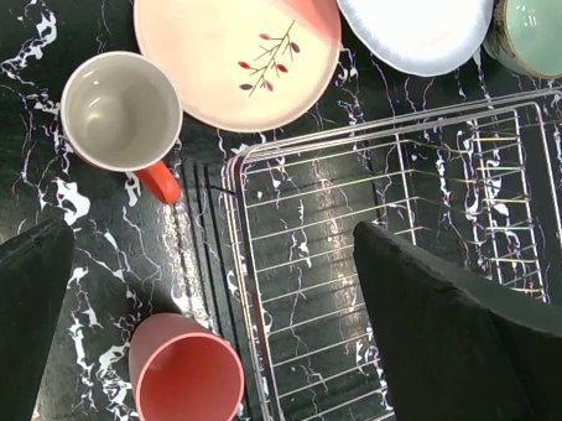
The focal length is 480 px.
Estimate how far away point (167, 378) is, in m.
0.413
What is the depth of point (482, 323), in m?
0.078
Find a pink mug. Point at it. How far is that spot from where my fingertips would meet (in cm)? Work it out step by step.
Where the fingertips would meet: pixel (214, 225), depth ≈ 14.9 cm
Pink mug: pixel (187, 374), depth ≈ 40.4 cm
Forward = object depth − fingertip depth = 40.4 − 14.9 = 25.5 cm
Right of the fingertips ≈ -2.6 cm
Down from the fingertips ≈ 15.8 cm
Straight-line distance = √(forward² + right² + down²) = √(25.5² + (-2.6)² + 15.8²) = 30.1 cm
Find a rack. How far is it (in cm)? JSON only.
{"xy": [493, 183], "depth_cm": 56.6}
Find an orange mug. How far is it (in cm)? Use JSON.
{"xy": [121, 114], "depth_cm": 41.8}
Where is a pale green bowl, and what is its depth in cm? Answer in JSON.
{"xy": [536, 34], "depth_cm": 53.7}
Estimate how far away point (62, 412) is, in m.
0.404
